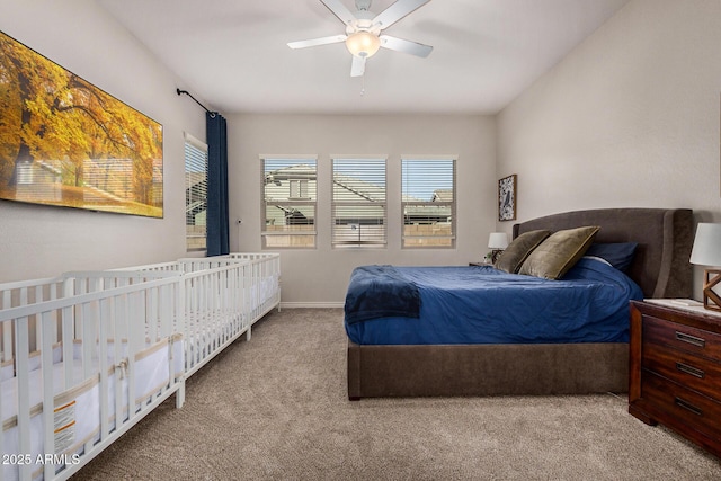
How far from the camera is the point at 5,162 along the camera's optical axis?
1.50m

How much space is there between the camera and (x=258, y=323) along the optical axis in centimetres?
338

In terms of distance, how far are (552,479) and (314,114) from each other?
400 cm

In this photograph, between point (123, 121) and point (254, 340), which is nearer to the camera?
point (123, 121)

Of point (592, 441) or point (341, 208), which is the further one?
point (341, 208)

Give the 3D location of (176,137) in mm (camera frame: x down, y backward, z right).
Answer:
(-992, -3074, -1783)

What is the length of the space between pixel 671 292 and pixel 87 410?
9.19 ft

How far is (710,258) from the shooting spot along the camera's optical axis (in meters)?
1.32

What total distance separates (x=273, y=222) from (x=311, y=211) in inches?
20.5

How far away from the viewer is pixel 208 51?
8.77ft

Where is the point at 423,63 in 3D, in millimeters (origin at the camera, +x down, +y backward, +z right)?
(-1598, -2869, 565)

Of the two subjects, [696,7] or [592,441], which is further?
[696,7]

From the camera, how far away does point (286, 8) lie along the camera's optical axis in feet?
7.09

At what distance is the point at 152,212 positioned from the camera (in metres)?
2.64

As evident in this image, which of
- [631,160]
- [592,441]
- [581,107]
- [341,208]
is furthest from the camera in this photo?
[341,208]

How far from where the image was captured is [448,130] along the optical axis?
4117 mm

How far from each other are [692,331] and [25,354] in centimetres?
244

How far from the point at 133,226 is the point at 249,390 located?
1.59m

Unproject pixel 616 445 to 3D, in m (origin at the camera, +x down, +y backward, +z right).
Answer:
(0.90, -1.40, 1.13)

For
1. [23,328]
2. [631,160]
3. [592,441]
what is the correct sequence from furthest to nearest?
[631,160]
[592,441]
[23,328]

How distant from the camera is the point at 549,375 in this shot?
181cm

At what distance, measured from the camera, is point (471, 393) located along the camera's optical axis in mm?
1812

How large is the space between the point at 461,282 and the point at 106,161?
2.50m
